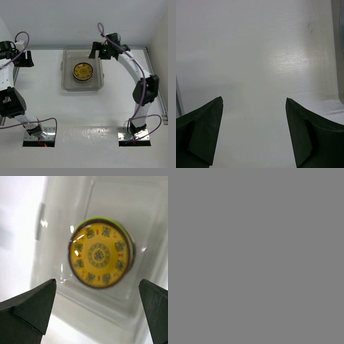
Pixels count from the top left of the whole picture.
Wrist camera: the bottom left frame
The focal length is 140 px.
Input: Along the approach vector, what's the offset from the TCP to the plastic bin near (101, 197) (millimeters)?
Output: 289 millimeters.
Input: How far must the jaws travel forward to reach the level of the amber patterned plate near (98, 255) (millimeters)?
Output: Around 133 millimeters to go.
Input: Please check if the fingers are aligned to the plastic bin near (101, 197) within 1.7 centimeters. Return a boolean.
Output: False
